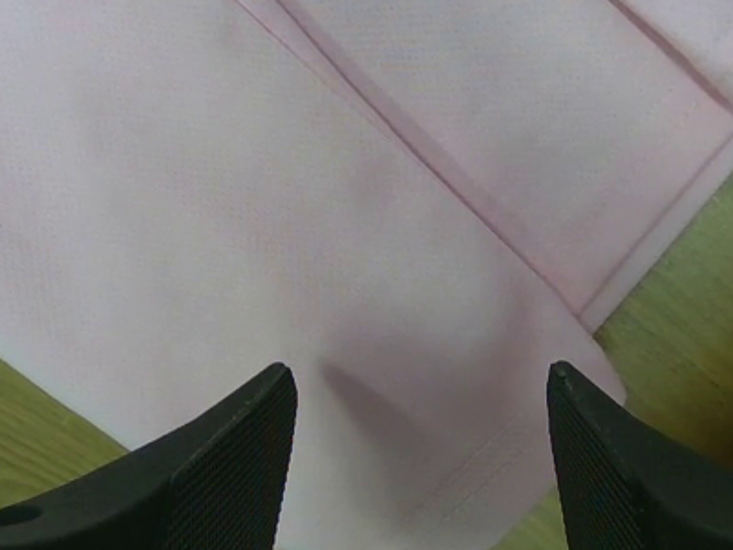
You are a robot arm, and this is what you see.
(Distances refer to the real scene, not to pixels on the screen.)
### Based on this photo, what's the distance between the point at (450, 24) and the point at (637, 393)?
0.103 m

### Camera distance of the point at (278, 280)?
0.176 m

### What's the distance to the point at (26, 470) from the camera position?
0.212 m

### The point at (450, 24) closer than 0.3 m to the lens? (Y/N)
Y

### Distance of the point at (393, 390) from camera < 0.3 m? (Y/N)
Y

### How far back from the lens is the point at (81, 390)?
0.192 m

